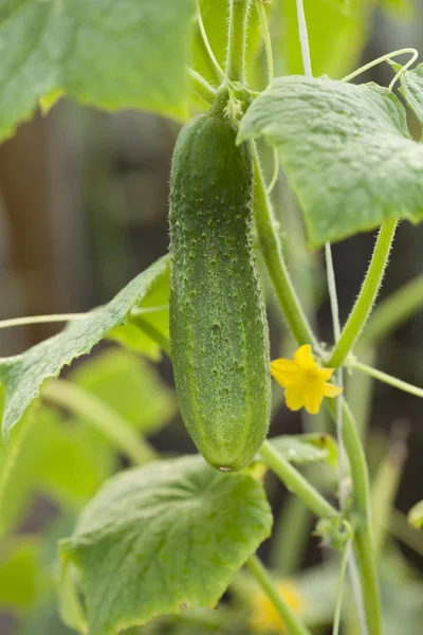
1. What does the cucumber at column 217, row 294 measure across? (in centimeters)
3.6 cm
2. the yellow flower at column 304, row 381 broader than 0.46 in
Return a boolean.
True
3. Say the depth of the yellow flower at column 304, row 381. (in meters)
0.484 m
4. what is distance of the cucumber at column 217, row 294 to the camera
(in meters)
0.460 m
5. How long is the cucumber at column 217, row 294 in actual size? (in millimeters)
143 mm
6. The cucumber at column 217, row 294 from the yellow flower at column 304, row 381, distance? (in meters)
0.057 m
